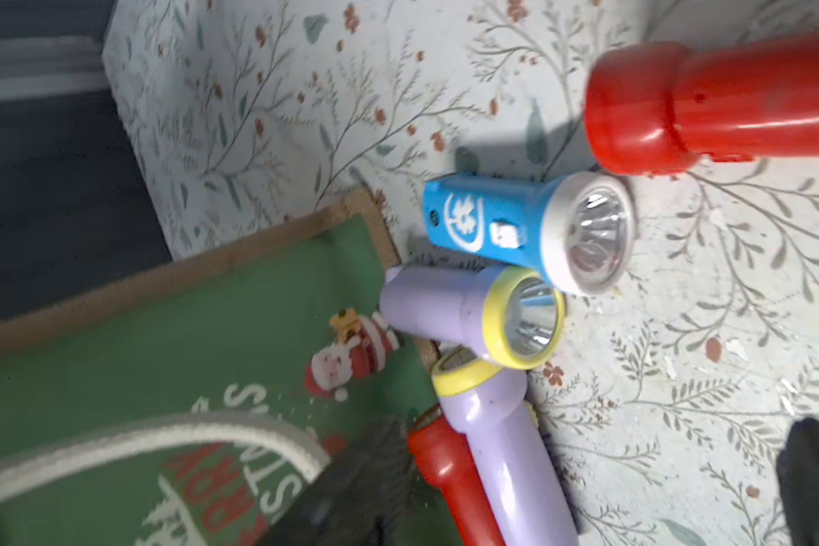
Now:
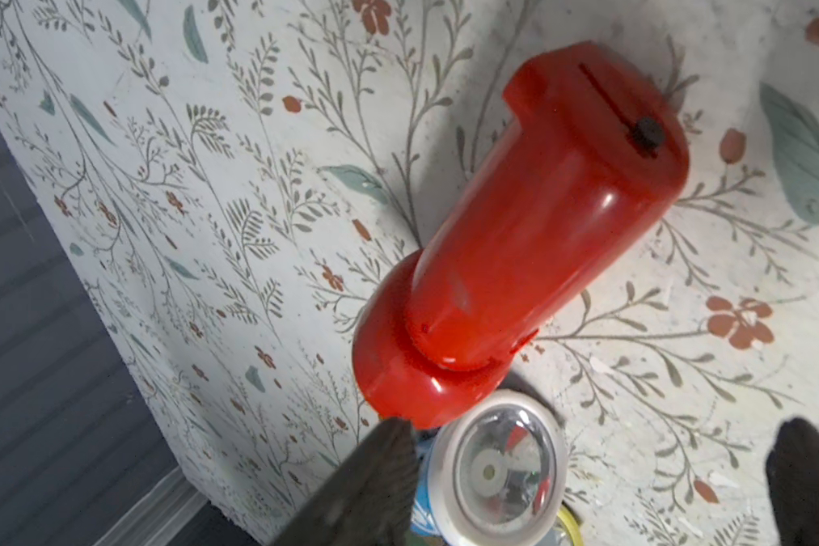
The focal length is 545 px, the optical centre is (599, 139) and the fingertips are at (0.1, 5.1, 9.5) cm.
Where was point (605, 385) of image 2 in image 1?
[707, 234]
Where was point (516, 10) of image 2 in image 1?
out of view
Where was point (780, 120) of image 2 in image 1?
out of view
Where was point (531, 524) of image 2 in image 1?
[601, 282]
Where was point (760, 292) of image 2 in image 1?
out of view
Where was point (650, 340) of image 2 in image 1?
[785, 226]
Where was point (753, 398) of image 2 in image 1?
out of view
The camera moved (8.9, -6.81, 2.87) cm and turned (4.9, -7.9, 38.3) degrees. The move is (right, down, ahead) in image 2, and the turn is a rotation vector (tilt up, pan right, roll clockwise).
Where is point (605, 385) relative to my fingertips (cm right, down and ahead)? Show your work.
Match in image 1: (707, 234)
Lens distortion: small
With the camera's turn undone = (707, 234) rotated by (-4.9, 7.9, -38.3) degrees = (838, 166)
Shift in x = 838 - 605 = 233 px
Pixels from centre = 838 - 599 = 239 px
Depth = (focal length × move right - pixels from centre × move ahead) / shift = (545 × 8.9 - 239 × 2.87) / 233 = (4850.5 - 685.93) / 233 = 4164.57 / 233 = 17.9 cm
Right of the camera ≈ 0.2 cm
Down from the camera ≈ 7.5 cm
Offset = (right, down, depth) - fingertips = (0.2, 7.5, 17.9) - (0.1, 5.1, 9.5) = (0.1, 2.4, 8.4) cm
Would closing now pinch that exact spot? no
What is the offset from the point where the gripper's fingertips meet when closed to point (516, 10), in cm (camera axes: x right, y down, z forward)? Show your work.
Match in image 1: out of view, so can't triangulate
Depth by eye ≈ 12.8 cm
Right of the camera ≈ -2.0 cm
Down from the camera ≈ -2.8 cm
Offset = (right, down, depth) - fingertips = (-2.0, -2.8, 12.8) - (0.1, 5.1, 9.5) = (-2.1, -7.9, 3.3) cm
Would closing now pinch that exact spot? no
